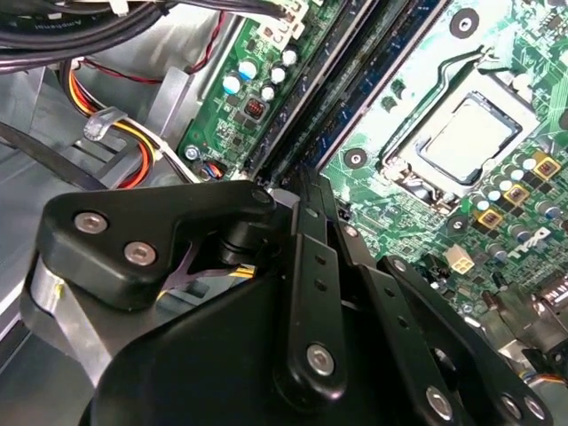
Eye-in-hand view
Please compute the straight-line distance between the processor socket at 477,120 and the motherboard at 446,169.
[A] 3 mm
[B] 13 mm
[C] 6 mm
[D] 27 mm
[D] 27 mm
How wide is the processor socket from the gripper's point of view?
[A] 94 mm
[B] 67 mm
[B] 67 mm
